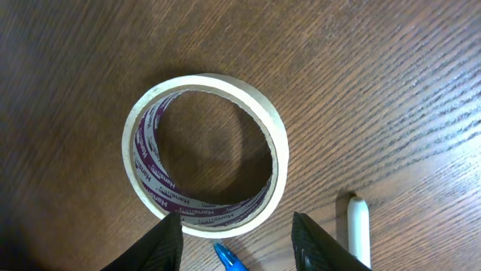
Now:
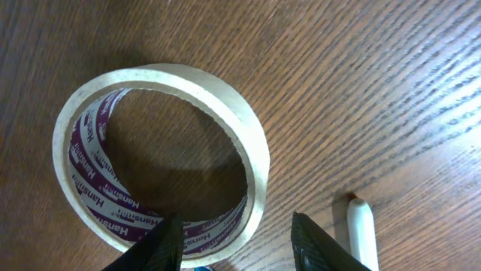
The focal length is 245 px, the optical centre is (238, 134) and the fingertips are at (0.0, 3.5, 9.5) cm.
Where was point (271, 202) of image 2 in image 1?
[286, 193]
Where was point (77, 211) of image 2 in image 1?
[132, 181]
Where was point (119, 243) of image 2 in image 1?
[160, 212]
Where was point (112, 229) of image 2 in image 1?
[156, 200]
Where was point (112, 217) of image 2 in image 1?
[156, 191]
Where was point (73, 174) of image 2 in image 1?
[134, 151]
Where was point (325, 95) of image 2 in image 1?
[338, 110]
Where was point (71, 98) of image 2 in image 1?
[148, 93]
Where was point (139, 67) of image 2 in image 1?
[201, 75]
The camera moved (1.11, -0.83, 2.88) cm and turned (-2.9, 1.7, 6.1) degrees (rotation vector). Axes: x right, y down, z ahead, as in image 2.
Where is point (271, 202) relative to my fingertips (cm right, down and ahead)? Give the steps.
Same point in image 1: (286, 193)
Lens distortion: small
Without the rotation = (286, 193) rotated by (2.9, -1.7, -6.1) degrees = (283, 175)
Shift in y = 175 - 202 = -27 px
Pixels from centre = 175 - 134 = 41 px
Depth = (focal length * move down - pixels from centre * move ahead) / shift = (245 * (-0.83) - 41 * 2.88) / (-27) = (-203.35 - 118.08) / (-27) = -321.43 / (-27) = 11.9 cm
Right of the camera = (x - centre x) * depth / focal length = (271 - 238) * 11.9 / 245 = 1.6 cm
Down from the camera = (y - centre y) * depth / focal length = (202 - 134) * 11.9 / 245 = 3.3 cm
Offset = (right, down, depth) - fingertips = (1.6, 3.3, 11.9) - (0.0, 3.5, 9.5) = (1.6, -0.2, 2.4) cm
Between the fingers? no
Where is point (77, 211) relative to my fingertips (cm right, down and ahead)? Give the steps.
Same point in image 1: (132, 181)
Lens distortion: small
Without the rotation = (132, 181) rotated by (2.9, -1.7, -6.1) degrees = (129, 180)
Shift in x = 129 - 77 = 52 px
Pixels from centre = 129 - 238 = -109 px
Depth = (focal length * move right - pixels from centre * move ahead) / shift = (245 * 1.11 - (-109) * 2.88) / 52 = (271.95 - (-313.92)) / 52 = 585.87 / 52 = 11.3 cm
Right of the camera = (x - centre x) * depth / focal length = (77 - 238) * 11.3 / 245 = -7.4 cm
Down from the camera = (y - centre y) * depth / focal length = (211 - 134) * 11.3 / 245 = 3.6 cm
Offset = (right, down, depth) - fingertips = (-7.4, 3.6, 11.3) - (0.0, 3.5, 9.5) = (-7.4, 0.1, 1.8) cm
Between the fingers? no
